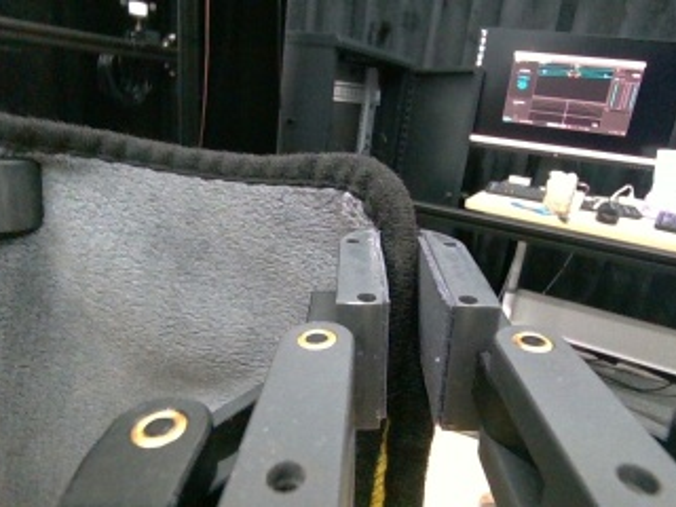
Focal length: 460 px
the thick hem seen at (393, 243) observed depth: 4.1 in.
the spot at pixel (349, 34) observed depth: 81.3 in.
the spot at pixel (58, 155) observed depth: 6.3 in.
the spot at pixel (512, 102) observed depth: 56.5 in.
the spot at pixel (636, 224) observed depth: 44.6 in.
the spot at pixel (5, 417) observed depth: 6.4 in.
